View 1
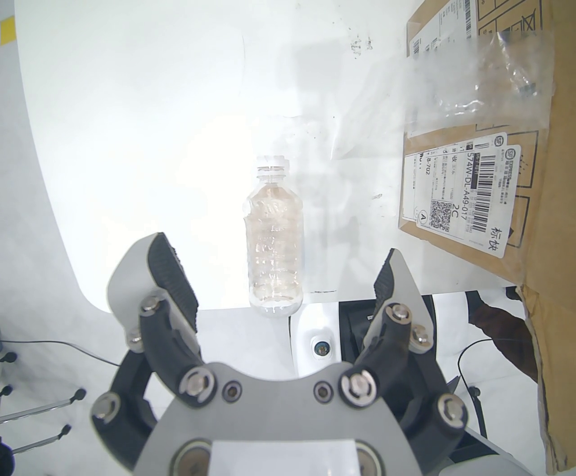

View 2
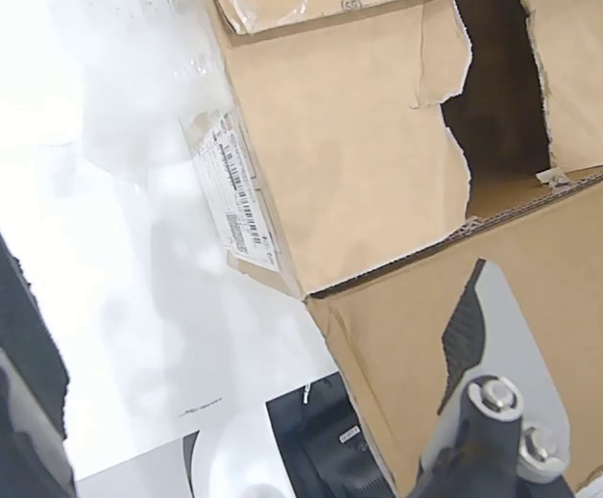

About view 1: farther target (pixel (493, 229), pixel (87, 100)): pixel (87, 100)
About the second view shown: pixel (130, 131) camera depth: 33.1 cm
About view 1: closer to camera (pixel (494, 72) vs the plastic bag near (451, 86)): pixel (494, 72)
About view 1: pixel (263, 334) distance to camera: 106.3 cm
